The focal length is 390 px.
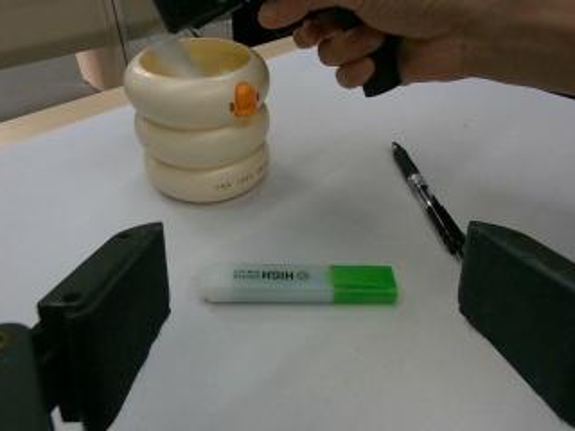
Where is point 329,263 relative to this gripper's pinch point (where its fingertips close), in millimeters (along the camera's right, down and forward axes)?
(20, 25, 152)

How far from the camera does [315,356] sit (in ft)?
0.700

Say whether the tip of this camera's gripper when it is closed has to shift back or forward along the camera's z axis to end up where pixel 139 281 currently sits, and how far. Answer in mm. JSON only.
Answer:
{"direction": "back", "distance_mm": 32}

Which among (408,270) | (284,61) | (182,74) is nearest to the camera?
(408,270)

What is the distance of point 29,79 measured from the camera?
6.844 feet

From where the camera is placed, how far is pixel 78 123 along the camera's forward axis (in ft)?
1.307

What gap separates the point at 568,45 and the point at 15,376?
25.9cm

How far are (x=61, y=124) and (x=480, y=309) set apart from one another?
474 mm

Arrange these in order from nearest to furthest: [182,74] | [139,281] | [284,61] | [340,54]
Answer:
[139,281] → [340,54] → [182,74] → [284,61]

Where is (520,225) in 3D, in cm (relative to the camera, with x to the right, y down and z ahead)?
(17.9, 0.8, 30.1)

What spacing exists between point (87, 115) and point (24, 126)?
0.218 feet

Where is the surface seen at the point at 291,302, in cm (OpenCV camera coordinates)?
(0.3, 5.3, 23.8)

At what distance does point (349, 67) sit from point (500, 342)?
201 millimetres

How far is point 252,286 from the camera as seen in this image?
0.232 meters

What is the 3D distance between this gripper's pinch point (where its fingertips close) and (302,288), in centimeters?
12.5

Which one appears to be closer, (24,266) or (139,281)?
(139,281)

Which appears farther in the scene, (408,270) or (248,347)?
(408,270)

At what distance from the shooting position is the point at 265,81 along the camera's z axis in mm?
274

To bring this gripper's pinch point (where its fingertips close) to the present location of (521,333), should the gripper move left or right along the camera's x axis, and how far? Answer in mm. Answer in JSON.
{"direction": "right", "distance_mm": 39}

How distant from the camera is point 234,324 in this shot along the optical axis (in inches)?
8.93

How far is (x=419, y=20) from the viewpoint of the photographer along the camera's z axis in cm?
21.1

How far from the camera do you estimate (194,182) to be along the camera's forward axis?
0.286 metres

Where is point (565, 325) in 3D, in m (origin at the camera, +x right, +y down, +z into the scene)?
(0.049, 0.020, 0.069)

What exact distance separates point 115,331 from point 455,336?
0.208 metres

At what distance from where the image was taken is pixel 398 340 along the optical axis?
0.223m

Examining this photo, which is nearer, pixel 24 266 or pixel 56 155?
pixel 24 266
